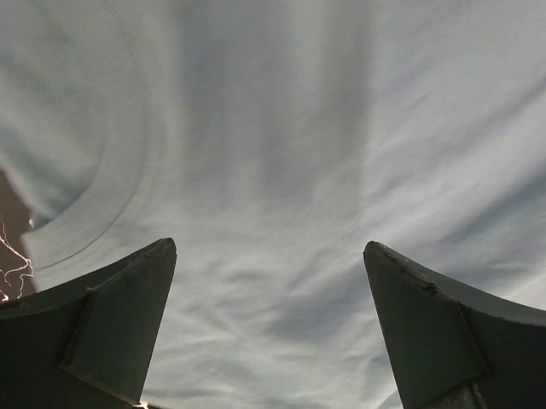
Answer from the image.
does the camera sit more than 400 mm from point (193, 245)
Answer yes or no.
No
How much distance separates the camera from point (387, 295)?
122 mm or so.
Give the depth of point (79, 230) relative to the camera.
Roughly 189 mm.
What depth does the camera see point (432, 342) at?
Around 88 mm.
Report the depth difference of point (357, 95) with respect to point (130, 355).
Approximately 56 mm.
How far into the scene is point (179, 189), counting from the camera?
Point (179, 189) sits about 180 mm away.
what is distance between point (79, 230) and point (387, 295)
169 mm or so.
